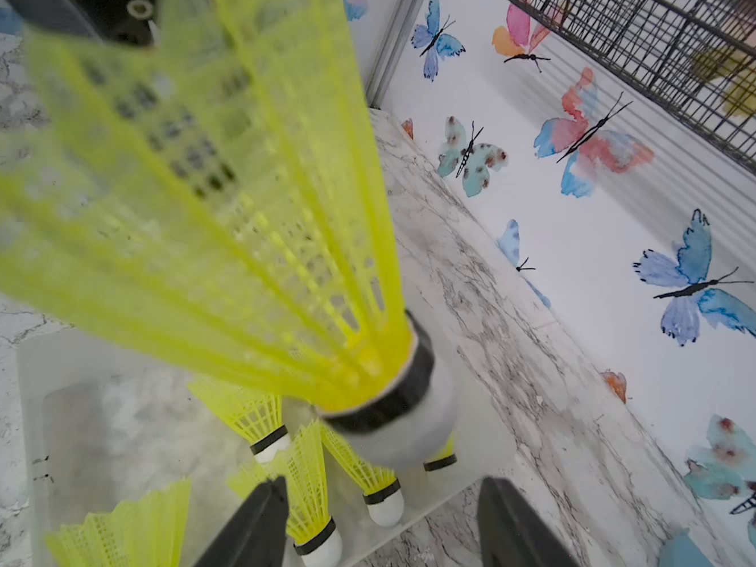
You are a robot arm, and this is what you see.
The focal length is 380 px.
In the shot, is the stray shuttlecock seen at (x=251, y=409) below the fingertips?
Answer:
No.
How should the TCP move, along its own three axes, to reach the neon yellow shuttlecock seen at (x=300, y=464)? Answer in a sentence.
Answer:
Using the gripper's own axes, the move from the fingertips to the neon yellow shuttlecock seen at (x=300, y=464) is 4.4 cm left, 9.9 cm down and 9.5 cm forward.
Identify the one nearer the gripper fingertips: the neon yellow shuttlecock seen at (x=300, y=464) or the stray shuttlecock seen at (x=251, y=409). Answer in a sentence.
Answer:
The jaws are nearer to one of the neon yellow shuttlecock seen at (x=300, y=464) and the stray shuttlecock seen at (x=251, y=409), namely the neon yellow shuttlecock.
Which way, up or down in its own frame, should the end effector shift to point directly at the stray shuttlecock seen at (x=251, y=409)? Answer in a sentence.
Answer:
In the gripper's frame, the vertical direction toward the stray shuttlecock seen at (x=251, y=409) is down.
